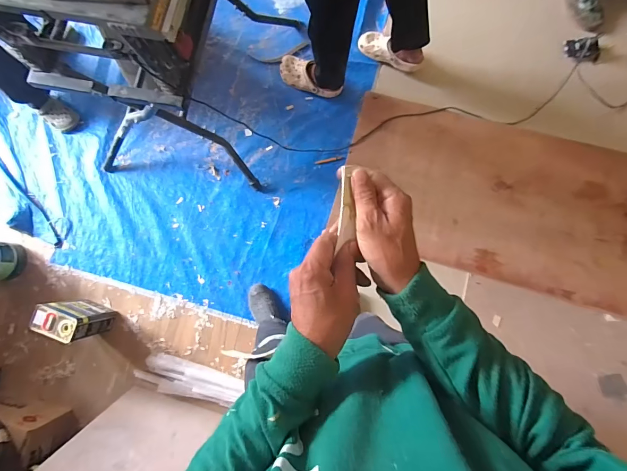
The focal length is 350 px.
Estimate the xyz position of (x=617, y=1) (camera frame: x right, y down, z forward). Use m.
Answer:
(1.324, -1.029, 1.590)

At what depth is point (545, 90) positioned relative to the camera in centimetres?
142.7

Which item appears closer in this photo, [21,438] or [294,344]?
[294,344]

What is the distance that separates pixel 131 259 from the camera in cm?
137.7

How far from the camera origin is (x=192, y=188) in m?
1.391

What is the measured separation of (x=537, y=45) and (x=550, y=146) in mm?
473

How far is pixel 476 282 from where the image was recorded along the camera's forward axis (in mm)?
1341

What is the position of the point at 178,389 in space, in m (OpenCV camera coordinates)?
(-0.515, 0.578, 1.294)

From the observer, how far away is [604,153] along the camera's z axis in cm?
133.8

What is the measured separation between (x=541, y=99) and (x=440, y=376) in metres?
1.501

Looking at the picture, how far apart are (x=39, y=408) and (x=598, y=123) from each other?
2412 mm

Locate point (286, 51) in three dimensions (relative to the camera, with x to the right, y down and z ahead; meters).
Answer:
(-0.122, -0.798, 1.472)

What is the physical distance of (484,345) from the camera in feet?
1.105

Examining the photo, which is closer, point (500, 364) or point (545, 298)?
point (500, 364)

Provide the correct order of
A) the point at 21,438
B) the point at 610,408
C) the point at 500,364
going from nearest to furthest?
the point at 500,364 → the point at 21,438 → the point at 610,408

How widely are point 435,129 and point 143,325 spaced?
1.416 meters

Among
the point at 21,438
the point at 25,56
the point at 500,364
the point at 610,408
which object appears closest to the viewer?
the point at 500,364

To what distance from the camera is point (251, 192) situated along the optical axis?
139.5 cm

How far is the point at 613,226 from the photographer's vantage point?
4.445ft

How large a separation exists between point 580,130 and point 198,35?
1.468m

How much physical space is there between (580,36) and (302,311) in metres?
1.731

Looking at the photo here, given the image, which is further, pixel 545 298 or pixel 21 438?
pixel 545 298

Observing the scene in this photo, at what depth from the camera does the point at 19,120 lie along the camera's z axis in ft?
4.644
